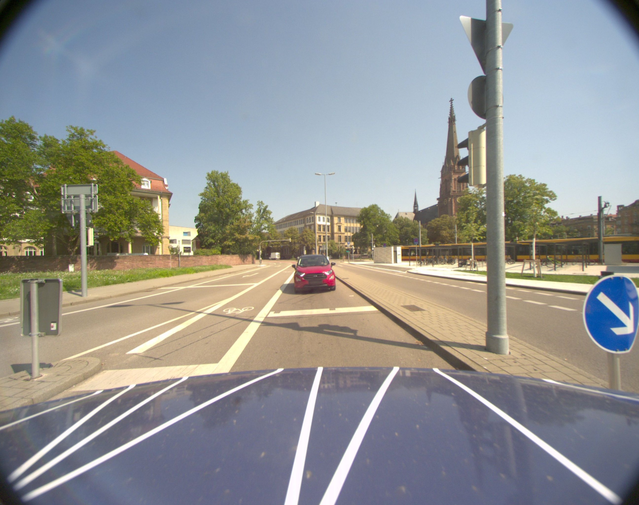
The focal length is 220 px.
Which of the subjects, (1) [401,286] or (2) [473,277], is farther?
(2) [473,277]

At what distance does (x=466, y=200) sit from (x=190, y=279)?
69.9 meters

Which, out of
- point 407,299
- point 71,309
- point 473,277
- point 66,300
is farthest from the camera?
point 473,277

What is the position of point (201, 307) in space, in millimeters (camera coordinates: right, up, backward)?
(-4302, -1899, -8092)

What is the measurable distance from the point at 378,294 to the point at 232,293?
283 inches

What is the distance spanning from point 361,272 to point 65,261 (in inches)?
1503

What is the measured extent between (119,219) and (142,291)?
971 inches

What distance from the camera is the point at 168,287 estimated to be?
47.9ft

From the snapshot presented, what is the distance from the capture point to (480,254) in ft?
121

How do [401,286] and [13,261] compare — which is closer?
[401,286]

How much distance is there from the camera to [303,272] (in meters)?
9.14

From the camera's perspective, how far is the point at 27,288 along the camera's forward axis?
11432 millimetres

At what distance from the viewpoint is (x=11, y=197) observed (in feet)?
94.6

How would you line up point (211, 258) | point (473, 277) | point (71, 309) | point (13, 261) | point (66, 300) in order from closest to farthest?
point (71, 309)
point (66, 300)
point (473, 277)
point (13, 261)
point (211, 258)

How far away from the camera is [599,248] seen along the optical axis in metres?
23.2

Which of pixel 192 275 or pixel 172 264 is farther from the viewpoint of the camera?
pixel 172 264

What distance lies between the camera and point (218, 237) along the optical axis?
219 feet

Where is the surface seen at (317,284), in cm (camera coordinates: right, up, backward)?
(-12, -119, -914)

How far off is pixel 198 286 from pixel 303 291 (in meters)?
9.44

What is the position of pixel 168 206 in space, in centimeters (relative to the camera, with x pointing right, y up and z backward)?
(-3192, 1016, -4702)

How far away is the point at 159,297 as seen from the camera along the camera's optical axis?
1105 centimetres

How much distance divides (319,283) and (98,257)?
124 ft

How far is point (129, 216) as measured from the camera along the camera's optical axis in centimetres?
3247
